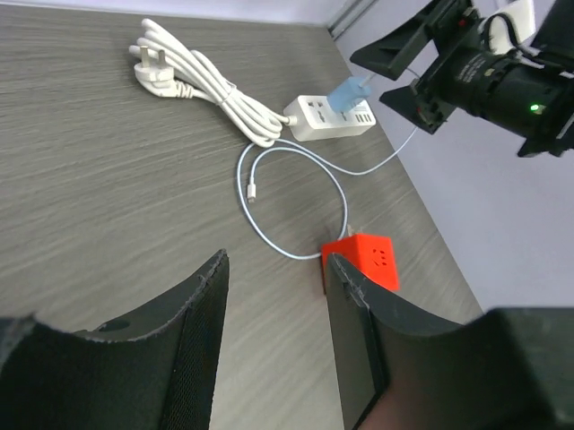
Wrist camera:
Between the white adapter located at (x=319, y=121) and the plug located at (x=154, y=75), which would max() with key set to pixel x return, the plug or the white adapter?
The white adapter.
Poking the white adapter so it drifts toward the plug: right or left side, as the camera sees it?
Right.
